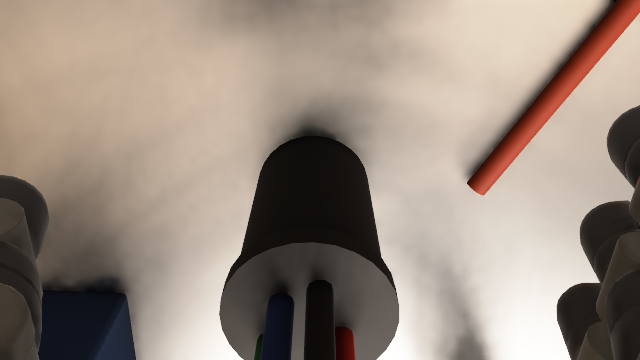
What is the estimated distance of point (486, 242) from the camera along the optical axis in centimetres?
37.6

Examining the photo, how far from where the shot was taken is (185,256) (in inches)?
15.03

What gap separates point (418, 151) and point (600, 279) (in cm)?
20.5

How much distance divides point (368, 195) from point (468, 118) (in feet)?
0.28

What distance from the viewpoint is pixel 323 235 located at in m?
0.23

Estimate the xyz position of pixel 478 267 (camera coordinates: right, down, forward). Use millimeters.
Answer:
(116, 64, 386)

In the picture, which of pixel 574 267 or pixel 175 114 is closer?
pixel 175 114

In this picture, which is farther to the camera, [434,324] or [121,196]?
[434,324]

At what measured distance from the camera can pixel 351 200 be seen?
27.6cm

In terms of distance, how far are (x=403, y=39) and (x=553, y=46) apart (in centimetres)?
9.0

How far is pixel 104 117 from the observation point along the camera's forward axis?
0.33m

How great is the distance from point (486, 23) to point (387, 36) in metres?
0.06

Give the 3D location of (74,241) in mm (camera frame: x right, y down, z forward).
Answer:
(-175, 44, 376)

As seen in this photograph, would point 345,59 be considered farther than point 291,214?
Yes

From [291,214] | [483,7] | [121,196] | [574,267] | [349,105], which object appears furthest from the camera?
[574,267]

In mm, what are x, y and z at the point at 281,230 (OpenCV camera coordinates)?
(-18, 23, 242)

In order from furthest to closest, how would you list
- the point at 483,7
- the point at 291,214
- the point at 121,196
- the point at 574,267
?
the point at 574,267 → the point at 121,196 → the point at 483,7 → the point at 291,214

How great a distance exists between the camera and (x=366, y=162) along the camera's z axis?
0.35 meters

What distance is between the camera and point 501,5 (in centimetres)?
30.3

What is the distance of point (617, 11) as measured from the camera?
11.55 inches

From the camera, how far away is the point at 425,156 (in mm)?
346

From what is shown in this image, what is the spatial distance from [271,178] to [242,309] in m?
0.09

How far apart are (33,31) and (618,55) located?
13.70 inches
